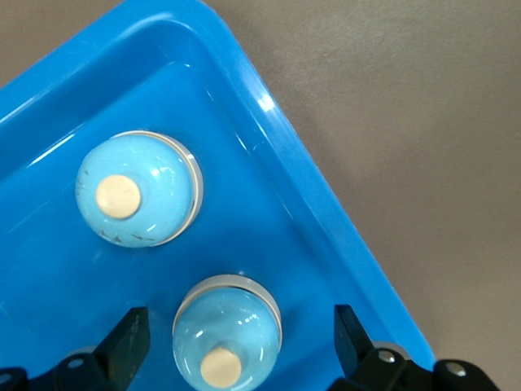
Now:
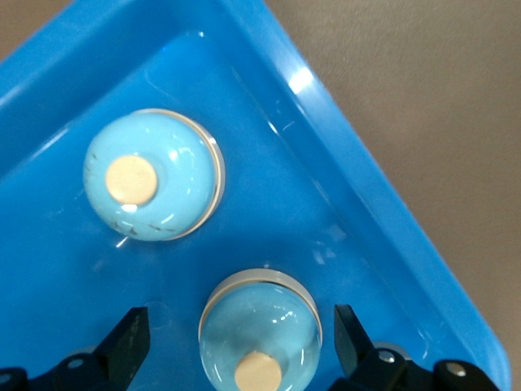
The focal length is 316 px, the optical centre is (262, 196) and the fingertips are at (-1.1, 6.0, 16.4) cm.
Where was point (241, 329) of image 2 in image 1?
[209, 327]
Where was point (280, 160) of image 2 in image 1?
[251, 177]
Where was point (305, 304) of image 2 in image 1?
[268, 308]
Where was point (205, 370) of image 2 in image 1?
[176, 363]
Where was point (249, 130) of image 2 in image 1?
[224, 148]
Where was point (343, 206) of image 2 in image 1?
[305, 225]
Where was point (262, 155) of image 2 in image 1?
[236, 171]
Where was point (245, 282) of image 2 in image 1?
[217, 286]
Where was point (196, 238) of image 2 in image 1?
[176, 244]
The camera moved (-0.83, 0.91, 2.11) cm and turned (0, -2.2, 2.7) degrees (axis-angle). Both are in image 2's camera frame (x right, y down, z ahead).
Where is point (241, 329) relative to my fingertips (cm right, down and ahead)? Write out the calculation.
Same point in image 1: (209, 327)
Lens distortion: small
Corrected for the turn = (209, 327) rotated by (0, 2.2, -2.7) degrees = (228, 328)
Shift in x = 228 - 241 = -13 px
Pixels from centre = 228 - 262 = -34 px
Depth = (focal length * move right - pixels from centre * move ahead) / shift = (316 * (-0.83) - (-34) * 2.11) / (-13) = (-262.28 - (-71.74)) / (-13) = -190.54 / (-13) = 14.7 cm
Right of the camera = (x - centre x) * depth / focal length = (241 - 262) * 14.7 / 316 = -1.0 cm
Down from the camera = (y - centre y) * depth / focal length = (329 - 196) * 14.7 / 316 = 6.2 cm
Offset = (right, down, depth) - fingertips = (-1.0, 6.2, 14.7) - (-1.1, 6.0, 16.4) = (0.1, 0.2, -1.7) cm
Between the fingers? yes
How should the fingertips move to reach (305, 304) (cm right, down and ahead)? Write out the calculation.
Same point in image 1: (268, 308)
Lens distortion: small
Corrected for the turn = (268, 308) rotated by (0, 2.2, -2.7) degrees = (285, 308)
Shift in x = 285 - 305 = -20 px
Pixels from centre = 285 - 262 = 23 px
Depth = (focal length * move right - pixels from centre * move ahead) / shift = (316 * (-0.83) - 23 * 2.11) / (-20) = (-262.28 - 48.53) / (-20) = -310.81 / (-20) = 15.5 cm
Right of the camera = (x - centre x) * depth / focal length = (305 - 262) * 15.5 / 316 = 2.1 cm
Down from the camera = (y - centre y) * depth / focal length = (304 - 196) * 15.5 / 316 = 5.3 cm
Offset = (right, down, depth) - fingertips = (2.1, 5.3, 15.5) - (-1.1, 6.0, 16.4) = (3.2, -0.7, -0.9) cm
Between the fingers? maybe
